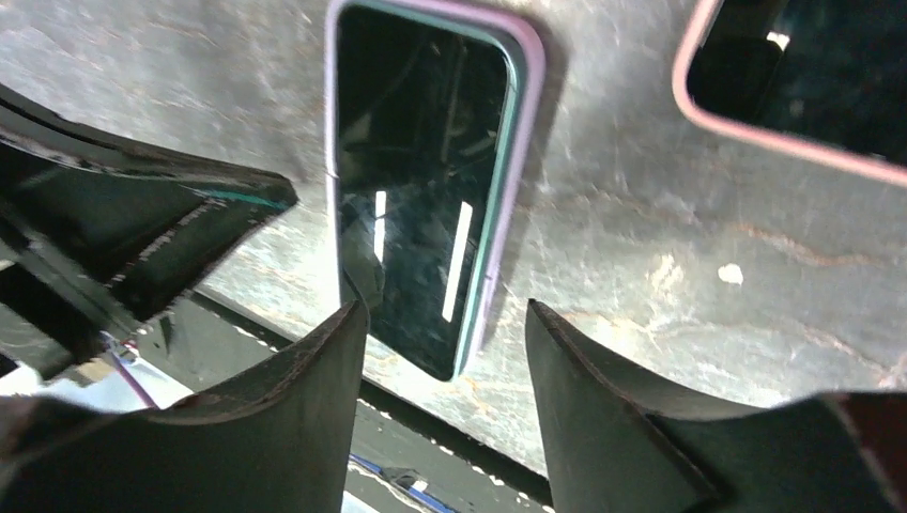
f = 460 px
Question: fingers to the phone near (435, 70) how far
Options: 15.4 centimetres | 7.6 centimetres
Answer: 7.6 centimetres

